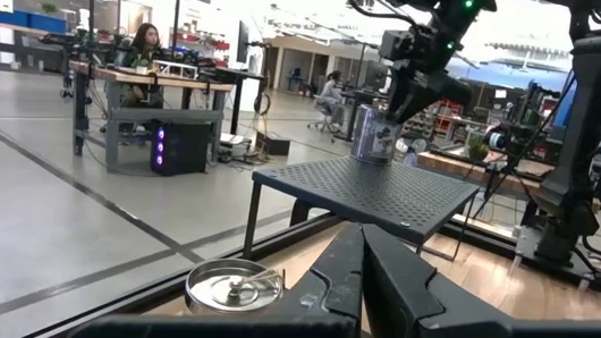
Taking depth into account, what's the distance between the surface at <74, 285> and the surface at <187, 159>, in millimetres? 1900
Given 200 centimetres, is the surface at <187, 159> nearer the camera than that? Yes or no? No.
